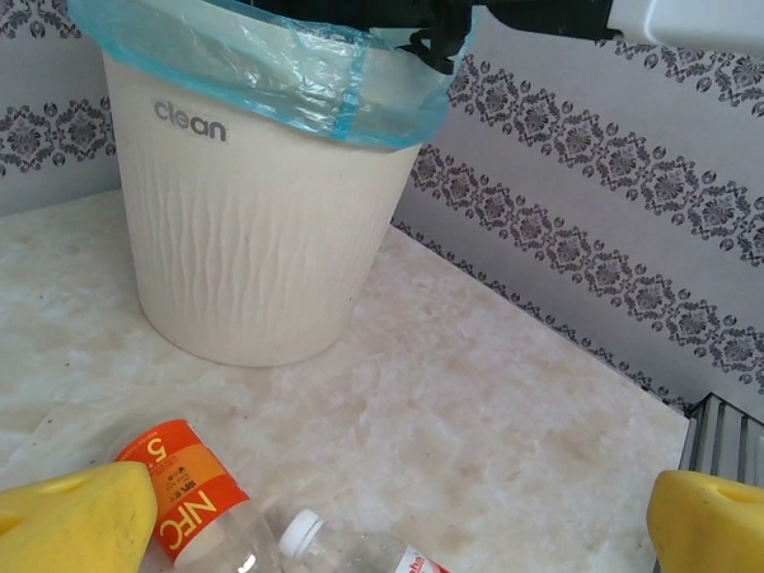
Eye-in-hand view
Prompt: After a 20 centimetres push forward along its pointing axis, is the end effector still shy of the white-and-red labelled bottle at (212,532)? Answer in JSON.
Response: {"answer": false}

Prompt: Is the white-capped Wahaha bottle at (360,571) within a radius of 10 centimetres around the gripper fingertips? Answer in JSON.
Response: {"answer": false}

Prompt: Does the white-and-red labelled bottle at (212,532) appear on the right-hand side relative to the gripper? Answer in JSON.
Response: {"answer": false}

